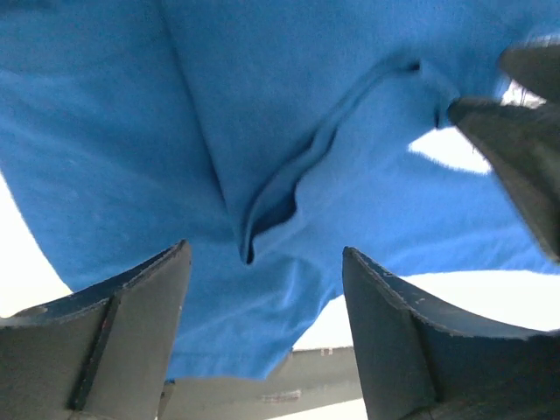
Q: Distance of the blue cloth at pixel x=246, y=129 from the gripper fingertips (inches)? Digits only.
A: 2.6
